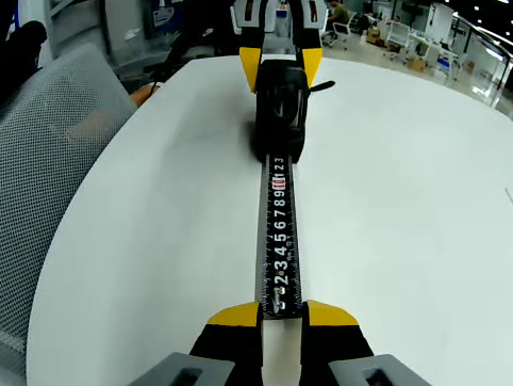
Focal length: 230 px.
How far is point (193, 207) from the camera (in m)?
0.175
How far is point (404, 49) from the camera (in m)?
3.364
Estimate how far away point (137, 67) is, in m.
0.859
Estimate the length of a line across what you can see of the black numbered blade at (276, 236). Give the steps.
Actual size ≈ 2.2 cm
Edge pixels: (264, 236), (296, 236)
Size in the image = 296 − 264 = 32 px
